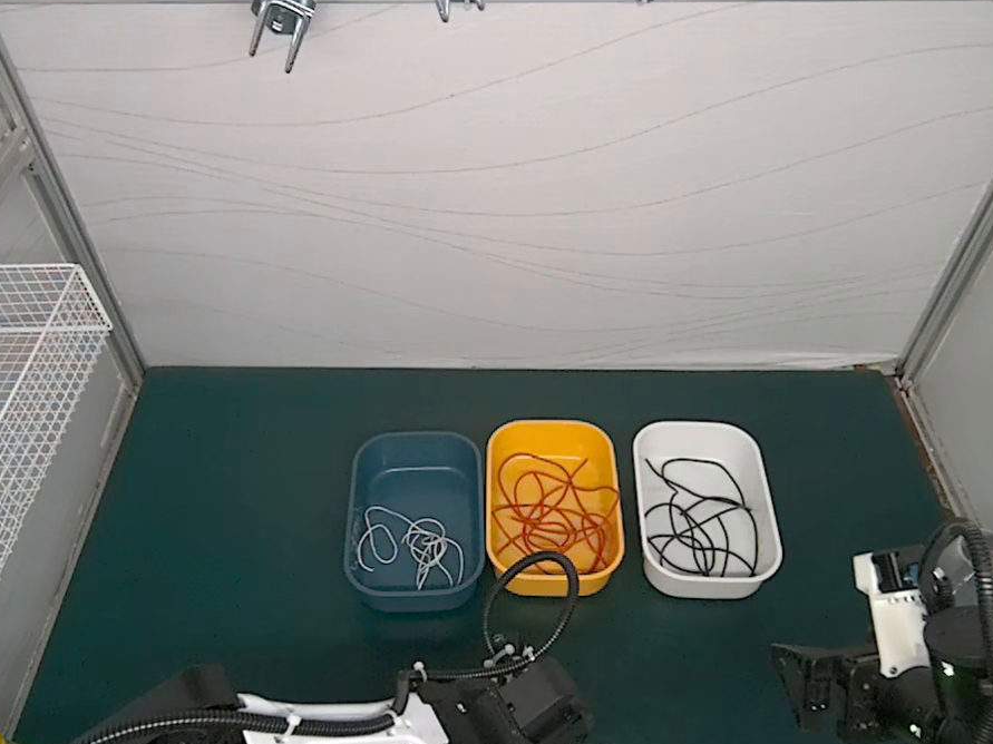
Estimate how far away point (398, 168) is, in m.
1.011
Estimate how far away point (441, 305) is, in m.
1.163
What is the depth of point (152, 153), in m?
0.983
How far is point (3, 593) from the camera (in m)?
0.636
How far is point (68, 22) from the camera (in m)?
0.869
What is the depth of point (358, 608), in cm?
98.1
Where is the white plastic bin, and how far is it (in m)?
(710, 527), 1.048 m
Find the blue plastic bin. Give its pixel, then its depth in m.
(417, 501), 1.082 m
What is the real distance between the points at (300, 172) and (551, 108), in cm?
32.0
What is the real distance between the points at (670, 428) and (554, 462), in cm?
16.3
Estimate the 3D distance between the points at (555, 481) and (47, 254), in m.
0.716
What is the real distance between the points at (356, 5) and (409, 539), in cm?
60.3
